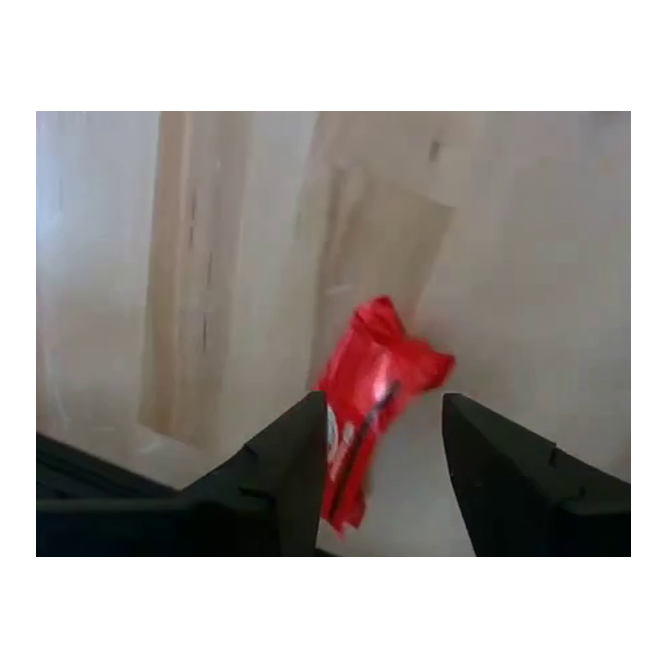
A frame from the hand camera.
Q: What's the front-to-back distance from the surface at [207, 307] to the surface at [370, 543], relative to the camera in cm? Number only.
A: 3.2
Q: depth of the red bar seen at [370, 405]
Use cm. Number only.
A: 12.9
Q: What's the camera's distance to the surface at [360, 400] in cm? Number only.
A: 13.1
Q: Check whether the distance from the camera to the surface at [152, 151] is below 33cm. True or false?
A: true
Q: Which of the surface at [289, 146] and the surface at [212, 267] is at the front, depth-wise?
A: surface at [289, 146]
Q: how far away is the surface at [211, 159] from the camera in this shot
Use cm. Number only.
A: 12.8
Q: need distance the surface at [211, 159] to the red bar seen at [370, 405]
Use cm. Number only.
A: 8.7
